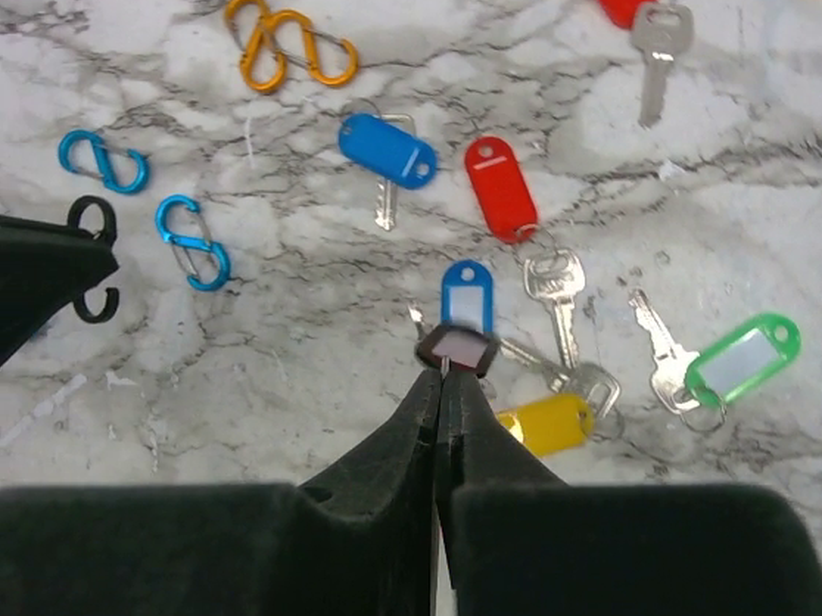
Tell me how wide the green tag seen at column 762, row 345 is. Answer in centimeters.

2.2 cm.

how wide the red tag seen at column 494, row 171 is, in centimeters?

2.1 cm.

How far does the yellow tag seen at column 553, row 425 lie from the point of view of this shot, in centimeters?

24.0 cm.

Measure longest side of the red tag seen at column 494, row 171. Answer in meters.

0.049 m.

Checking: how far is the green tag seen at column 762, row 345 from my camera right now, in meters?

0.230 m.

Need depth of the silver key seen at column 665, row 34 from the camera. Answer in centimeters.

24.3 cm.

